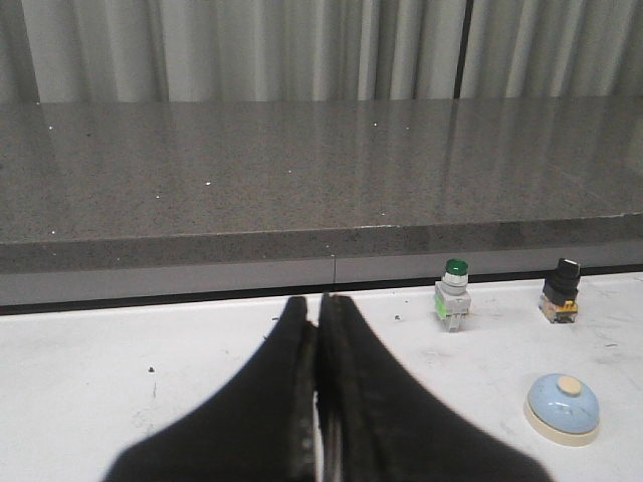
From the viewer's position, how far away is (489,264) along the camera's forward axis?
25.67 inches

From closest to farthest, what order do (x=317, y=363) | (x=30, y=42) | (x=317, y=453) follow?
(x=317, y=363) → (x=317, y=453) → (x=30, y=42)

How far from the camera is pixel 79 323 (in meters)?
0.572

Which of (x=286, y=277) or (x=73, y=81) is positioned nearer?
(x=286, y=277)

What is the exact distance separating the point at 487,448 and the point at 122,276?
0.585 meters

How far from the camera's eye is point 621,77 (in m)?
1.255

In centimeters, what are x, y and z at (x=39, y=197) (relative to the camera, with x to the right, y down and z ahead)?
(-37.1, -2.8, 65.2)

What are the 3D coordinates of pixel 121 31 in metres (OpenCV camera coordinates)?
(-0.421, -0.391, 1.038)

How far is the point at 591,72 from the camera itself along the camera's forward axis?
1254mm

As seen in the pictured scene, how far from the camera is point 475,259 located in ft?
2.113

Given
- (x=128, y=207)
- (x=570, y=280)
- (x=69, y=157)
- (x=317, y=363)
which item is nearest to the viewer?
(x=317, y=363)

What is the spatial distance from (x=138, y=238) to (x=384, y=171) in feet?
1.222

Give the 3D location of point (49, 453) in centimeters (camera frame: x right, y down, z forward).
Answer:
(-23.0, 19.8, 41.9)

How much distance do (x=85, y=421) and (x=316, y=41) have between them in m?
0.886

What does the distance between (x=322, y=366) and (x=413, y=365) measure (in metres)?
0.445

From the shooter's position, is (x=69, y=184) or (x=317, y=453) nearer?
(x=317, y=453)

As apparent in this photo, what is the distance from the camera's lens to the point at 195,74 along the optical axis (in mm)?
1103

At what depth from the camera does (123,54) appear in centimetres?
106.0

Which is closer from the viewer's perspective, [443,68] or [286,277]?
[286,277]

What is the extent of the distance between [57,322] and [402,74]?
35.31 inches

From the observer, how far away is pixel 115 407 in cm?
46.4

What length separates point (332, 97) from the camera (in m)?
1.172

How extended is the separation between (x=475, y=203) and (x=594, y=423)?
0.300 m
